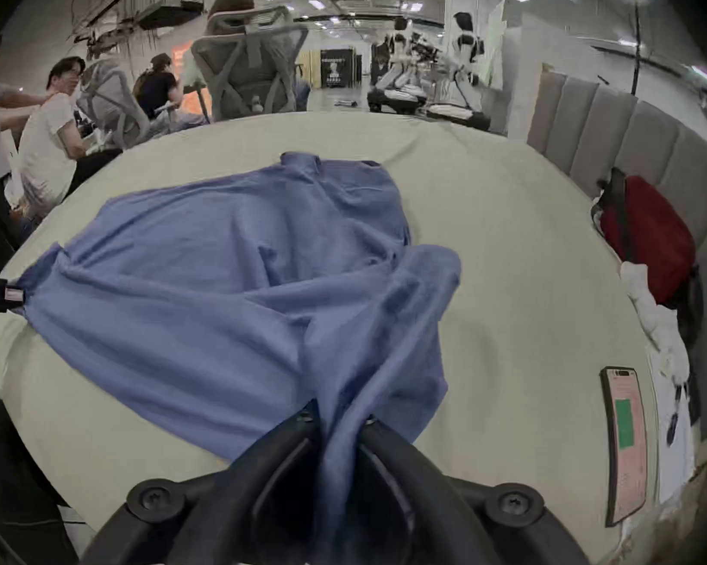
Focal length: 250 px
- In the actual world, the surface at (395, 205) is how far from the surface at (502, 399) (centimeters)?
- 23.1 centimeters
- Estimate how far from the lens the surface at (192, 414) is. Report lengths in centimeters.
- 12.6 centimeters
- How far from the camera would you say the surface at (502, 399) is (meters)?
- 0.150 meters
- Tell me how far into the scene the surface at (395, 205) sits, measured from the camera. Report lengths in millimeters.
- 281 millimeters
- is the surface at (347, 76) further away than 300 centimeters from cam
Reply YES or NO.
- YES
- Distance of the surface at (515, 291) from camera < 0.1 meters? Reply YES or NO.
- NO
